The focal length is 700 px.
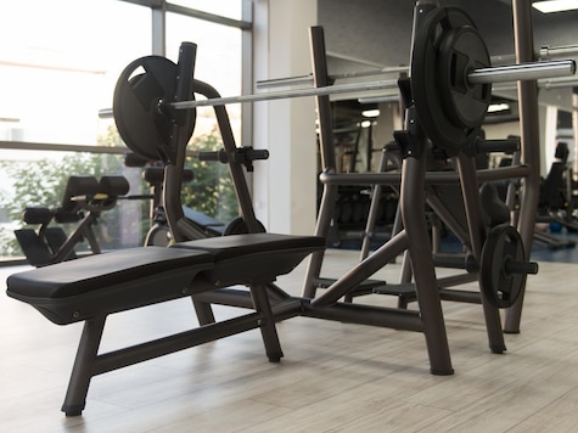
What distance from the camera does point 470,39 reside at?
2078mm

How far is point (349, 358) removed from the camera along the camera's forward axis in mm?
2361

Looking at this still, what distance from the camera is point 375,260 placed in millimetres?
2314

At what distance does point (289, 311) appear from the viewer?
2464mm

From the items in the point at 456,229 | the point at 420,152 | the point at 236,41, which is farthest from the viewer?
the point at 236,41

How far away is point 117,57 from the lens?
6.22 metres

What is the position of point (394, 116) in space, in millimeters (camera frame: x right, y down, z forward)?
(1265, -1200, 8402)

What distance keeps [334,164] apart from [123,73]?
965 millimetres

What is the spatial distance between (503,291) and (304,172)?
4.61 meters

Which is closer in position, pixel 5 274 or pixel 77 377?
pixel 77 377

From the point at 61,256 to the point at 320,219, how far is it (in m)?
2.18

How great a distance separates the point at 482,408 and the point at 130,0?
5359 millimetres

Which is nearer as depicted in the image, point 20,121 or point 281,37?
point 20,121

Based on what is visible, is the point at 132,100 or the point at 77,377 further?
the point at 132,100

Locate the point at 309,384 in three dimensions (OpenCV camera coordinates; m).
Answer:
(0.06, 0.49, 2.03)

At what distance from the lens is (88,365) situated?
5.69ft

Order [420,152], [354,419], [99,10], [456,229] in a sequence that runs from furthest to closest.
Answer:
[99,10] → [456,229] → [420,152] → [354,419]

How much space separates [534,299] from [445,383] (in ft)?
5.92

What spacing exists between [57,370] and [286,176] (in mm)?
4643

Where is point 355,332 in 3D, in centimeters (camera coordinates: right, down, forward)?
(27, 46, 280)

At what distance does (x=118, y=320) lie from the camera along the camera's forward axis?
3.08 metres

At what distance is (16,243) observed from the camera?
17.9 ft

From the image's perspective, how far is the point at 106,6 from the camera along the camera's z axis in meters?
6.12
